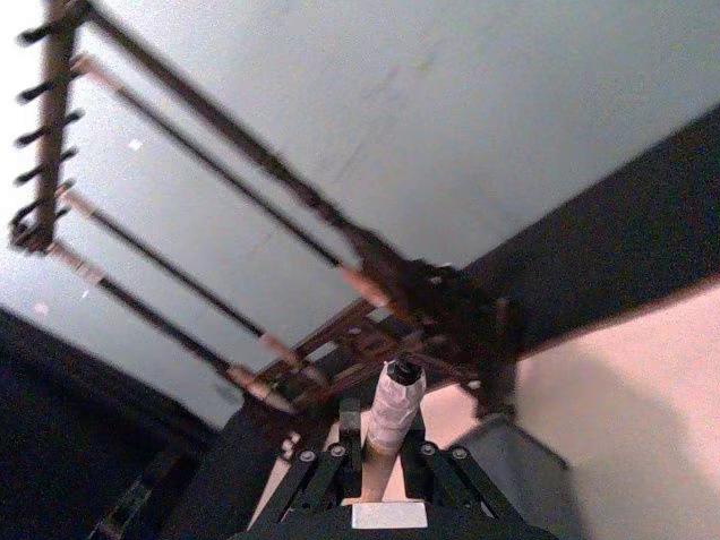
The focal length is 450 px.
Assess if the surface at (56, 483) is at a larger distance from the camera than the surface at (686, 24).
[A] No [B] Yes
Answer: B
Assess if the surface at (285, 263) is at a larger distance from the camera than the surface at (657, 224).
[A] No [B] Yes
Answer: B
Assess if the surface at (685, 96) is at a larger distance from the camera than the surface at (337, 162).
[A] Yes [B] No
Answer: B
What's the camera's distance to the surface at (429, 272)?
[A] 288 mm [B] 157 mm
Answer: A
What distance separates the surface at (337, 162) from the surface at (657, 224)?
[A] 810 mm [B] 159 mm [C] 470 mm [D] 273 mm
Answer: D
